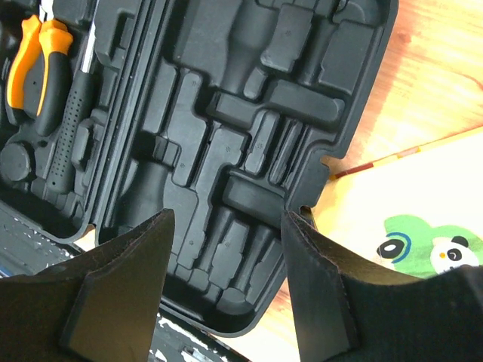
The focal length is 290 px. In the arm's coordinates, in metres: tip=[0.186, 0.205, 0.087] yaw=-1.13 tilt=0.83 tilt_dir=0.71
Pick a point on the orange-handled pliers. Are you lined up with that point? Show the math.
Orange-handled pliers: pixel (46, 35)
Going straight down, the gripper lands at: (255, 200)
Offset right in the image ~ -0.168 m
Offset up in the image ~ 0.128 m
Image right, in the arm's axes = (cos(yaw), sin(yaw)) = (cos(-1.13), sin(-1.13)) = (0.427, -0.904)
Image up, in the arm's axes = (-sin(yaw), cos(yaw)) = (0.904, 0.427)
Move = offset right * image right + offset up * image up = -0.168 * (0.427, -0.904) + 0.128 * (0.904, 0.427) = (0.044, 0.207) m
Target = tip + move = (0.186, 0.205) + (0.044, 0.207) = (0.230, 0.412) m
Distance to move = sqrt(0.044**2 + 0.207**2) = 0.212 m
Lined up (within 0.02 m)? 0.212 >= 0.02, so no
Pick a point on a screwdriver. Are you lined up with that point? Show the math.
Screwdriver: pixel (61, 176)
Going straight down, the gripper lands at: (255, 200)
Offset right in the image ~ -0.170 m
Offset up in the image ~ 0.015 m
Image right, in the arm's axes = (cos(yaw), sin(yaw)) = (cos(-1.13), sin(-1.13)) = (0.427, -0.904)
Image up, in the arm's axes = (-sin(yaw), cos(yaw)) = (0.904, 0.427)
Move = offset right * image right + offset up * image up = -0.170 * (0.427, -0.904) + 0.015 * (0.904, 0.427) = (-0.059, 0.160) m
Target = tip + move = (0.186, 0.205) + (-0.059, 0.160) = (0.127, 0.365) m
Distance to move = sqrt((-0.059)**2 + 0.160**2) = 0.171 m
Lined up (within 0.02 m)? 0.171 >= 0.02, so no
